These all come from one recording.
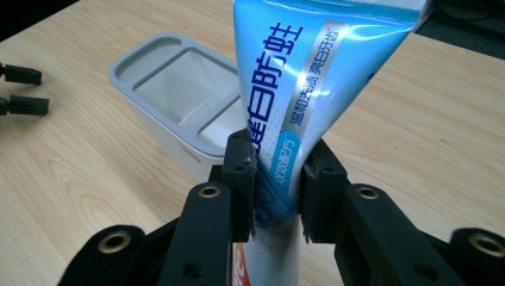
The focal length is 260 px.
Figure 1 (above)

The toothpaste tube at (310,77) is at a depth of 8 centimetres.
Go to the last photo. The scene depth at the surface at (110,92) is 37 centimetres.
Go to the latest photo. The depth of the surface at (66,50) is 43 centimetres.
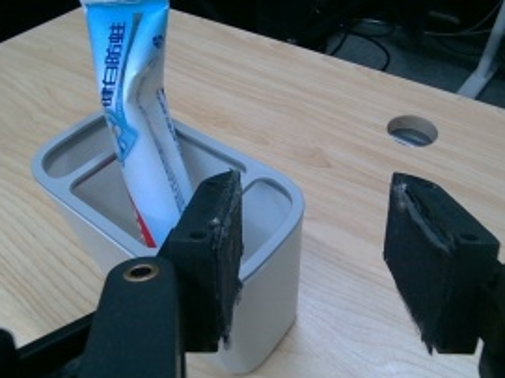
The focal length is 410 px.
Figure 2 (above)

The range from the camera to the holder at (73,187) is 22 centimetres.
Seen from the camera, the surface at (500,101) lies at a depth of 143 centimetres.
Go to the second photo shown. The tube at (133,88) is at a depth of 19 centimetres.
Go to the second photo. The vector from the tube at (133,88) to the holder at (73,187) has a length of 7 centimetres.
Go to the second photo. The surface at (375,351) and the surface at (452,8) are 198 centimetres apart.
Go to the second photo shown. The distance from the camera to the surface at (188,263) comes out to 7 centimetres.
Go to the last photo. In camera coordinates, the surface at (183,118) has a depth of 43 centimetres.
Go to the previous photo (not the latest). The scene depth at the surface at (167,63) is 22 centimetres.
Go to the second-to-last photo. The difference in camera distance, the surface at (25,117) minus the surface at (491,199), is 11 centimetres.
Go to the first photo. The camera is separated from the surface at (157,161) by 30 centimetres.
